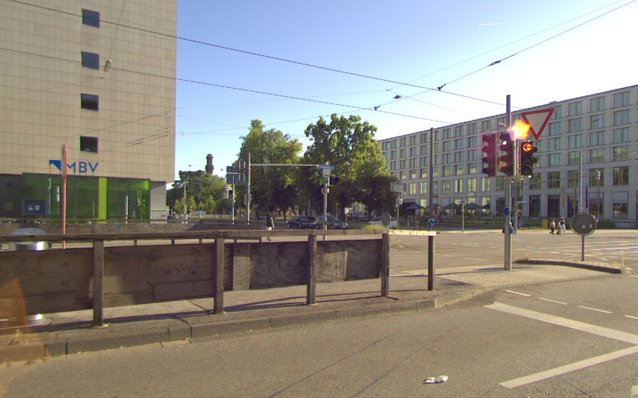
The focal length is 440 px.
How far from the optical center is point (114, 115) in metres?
36.5

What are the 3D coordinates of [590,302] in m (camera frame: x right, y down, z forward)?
(4.58, 1.69, 7.48)

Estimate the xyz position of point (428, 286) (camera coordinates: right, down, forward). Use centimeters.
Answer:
(198, 153, 796)

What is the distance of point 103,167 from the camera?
118ft

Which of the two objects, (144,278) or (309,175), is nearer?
(144,278)

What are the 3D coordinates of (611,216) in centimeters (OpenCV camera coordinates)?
(5016, 291, 7661)

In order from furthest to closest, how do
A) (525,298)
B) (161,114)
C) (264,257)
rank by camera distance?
(161,114)
(525,298)
(264,257)

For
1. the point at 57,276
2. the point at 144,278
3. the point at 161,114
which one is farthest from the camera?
the point at 161,114

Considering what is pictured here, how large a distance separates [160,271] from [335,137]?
59746 millimetres

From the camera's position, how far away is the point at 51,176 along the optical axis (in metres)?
30.3

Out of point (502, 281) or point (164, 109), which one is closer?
point (502, 281)

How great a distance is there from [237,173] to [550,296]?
96.2 feet

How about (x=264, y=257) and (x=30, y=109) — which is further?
(x=30, y=109)

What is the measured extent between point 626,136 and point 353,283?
8495 cm

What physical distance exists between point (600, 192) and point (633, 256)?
74.2 m

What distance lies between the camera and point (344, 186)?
206ft

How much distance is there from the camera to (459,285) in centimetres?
827

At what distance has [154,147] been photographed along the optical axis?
3814cm

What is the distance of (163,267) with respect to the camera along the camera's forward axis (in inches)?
211

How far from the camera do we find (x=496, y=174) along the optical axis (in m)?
11.4

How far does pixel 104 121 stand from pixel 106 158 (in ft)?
9.73

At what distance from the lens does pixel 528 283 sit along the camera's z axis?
29.7ft

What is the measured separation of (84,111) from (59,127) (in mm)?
2263
